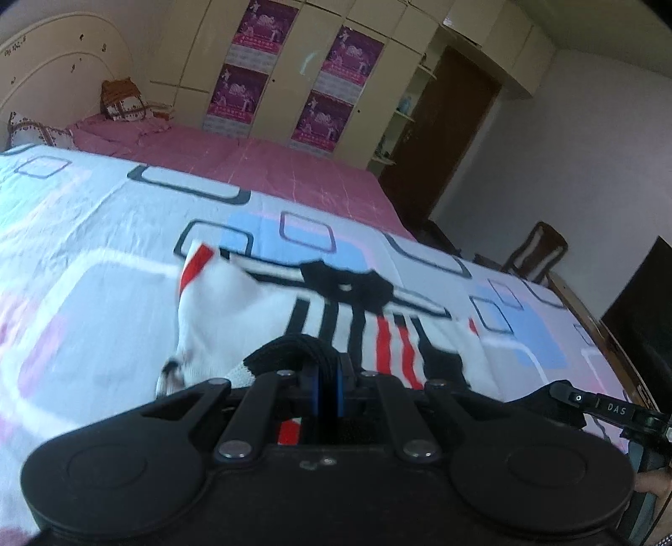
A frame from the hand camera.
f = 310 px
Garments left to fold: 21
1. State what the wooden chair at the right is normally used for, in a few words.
Sitting on
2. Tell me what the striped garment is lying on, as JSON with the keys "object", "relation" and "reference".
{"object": "striped garment", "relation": "on", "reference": "pale patterned sheet"}
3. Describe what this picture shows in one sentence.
A black gripper is held over a striped garment lying on a pale patterned sheet in a bedroom, with a pink-covered bed, cream cupboards and a brown door behind.
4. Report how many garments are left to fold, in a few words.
21 garments
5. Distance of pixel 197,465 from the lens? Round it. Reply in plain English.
Depth: 5cm.
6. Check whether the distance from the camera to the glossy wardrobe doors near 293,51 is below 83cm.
No
